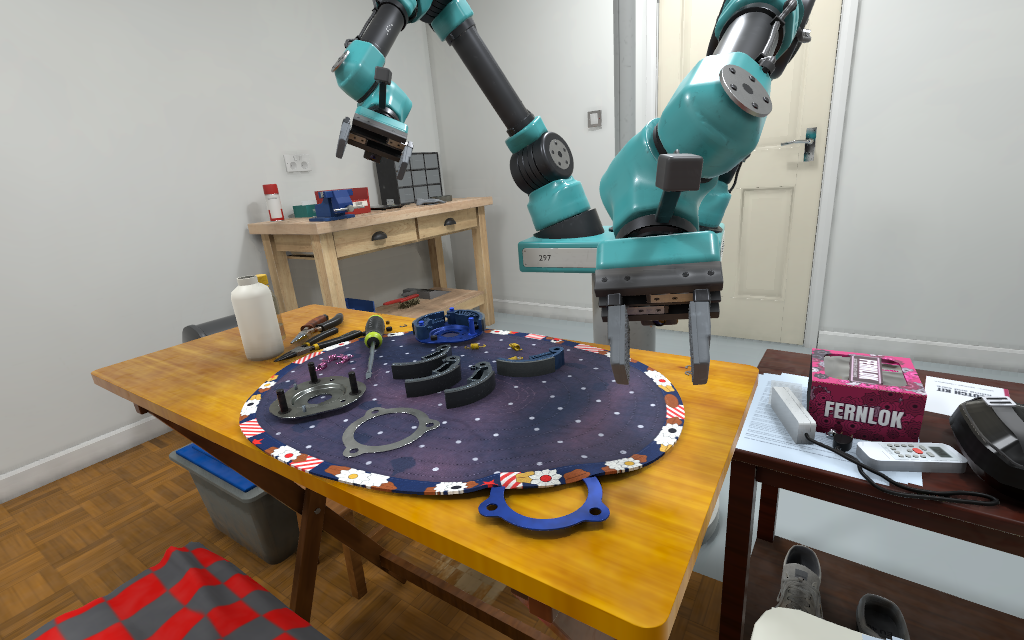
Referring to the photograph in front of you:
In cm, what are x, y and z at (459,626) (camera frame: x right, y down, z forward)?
(-12.2, 71.3, 110.7)

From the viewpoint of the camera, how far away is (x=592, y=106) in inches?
107.53

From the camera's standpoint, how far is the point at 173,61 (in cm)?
202.0

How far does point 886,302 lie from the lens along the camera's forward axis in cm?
224.8

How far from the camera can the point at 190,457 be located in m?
1.373

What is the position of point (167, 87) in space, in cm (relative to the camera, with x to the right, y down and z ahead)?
(-145.6, -98.3, 201.2)

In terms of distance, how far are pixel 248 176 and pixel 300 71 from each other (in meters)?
0.647

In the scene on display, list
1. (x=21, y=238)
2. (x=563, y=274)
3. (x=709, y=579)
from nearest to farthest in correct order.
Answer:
(x=709, y=579) → (x=21, y=238) → (x=563, y=274)

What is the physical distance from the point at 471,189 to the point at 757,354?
210.9cm

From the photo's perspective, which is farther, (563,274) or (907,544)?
(563,274)

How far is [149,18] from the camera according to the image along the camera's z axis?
1936 millimetres

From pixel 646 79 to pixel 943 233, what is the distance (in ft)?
5.042

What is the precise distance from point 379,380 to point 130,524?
5.017ft

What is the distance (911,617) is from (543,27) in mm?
2975

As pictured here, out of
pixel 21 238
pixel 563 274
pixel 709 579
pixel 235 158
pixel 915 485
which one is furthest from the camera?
pixel 563 274

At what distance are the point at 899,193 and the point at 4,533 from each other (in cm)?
364.0

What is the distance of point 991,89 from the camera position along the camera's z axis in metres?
1.866

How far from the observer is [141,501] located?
1.661 metres

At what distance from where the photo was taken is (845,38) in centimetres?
204.5

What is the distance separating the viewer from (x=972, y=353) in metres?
2.120

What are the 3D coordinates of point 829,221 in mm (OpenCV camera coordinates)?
(1511, -469, 2266)

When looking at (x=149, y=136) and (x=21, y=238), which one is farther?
(x=149, y=136)
